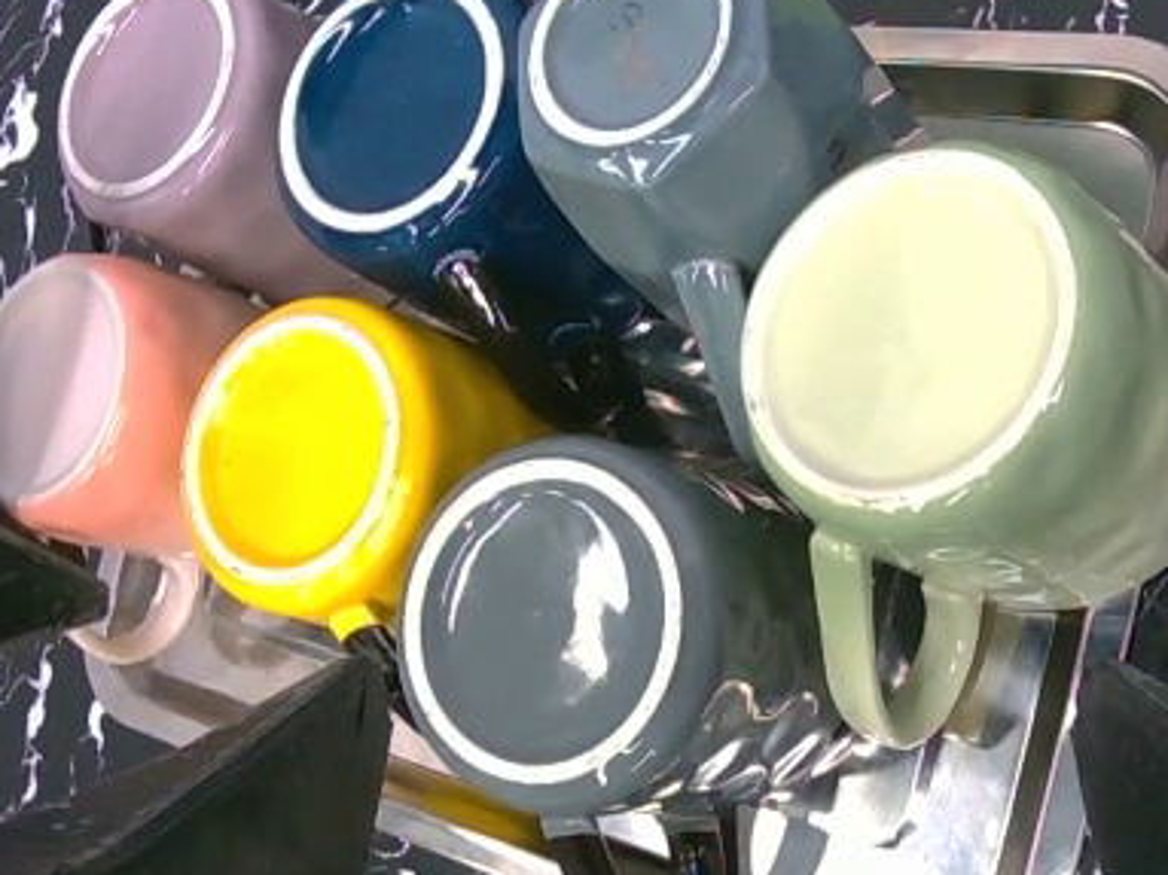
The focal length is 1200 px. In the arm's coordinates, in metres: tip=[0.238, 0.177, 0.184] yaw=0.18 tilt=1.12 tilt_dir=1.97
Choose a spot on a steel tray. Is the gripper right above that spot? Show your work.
Steel tray: at (1163, 92)
Spot straight below the gripper: (1018, 730)
Gap right in the picture ≈ 0.049 m
Gap up in the picture ≈ 0.157 m
Picture right, in the arm's axes = (cos(yaw), sin(yaw)) = (cos(0.18), sin(0.18)) = (0.984, 0.179)
Picture up, in the arm's axes = (-sin(yaw), cos(yaw)) = (-0.179, 0.984)
Move = gap right × picture right + gap up × picture up = 0.049 × (0.984, 0.179) + 0.157 × (-0.179, 0.984) = (0.020, 0.163) m
New position = tip + move = (0.238, 0.177) + (0.020, 0.163) = (0.258, 0.340) m
Distance to move = √(0.020² + 0.163²) = 0.164 m
Lined up (within 0.02 m)? 0.164 ≥ 0.02, so no
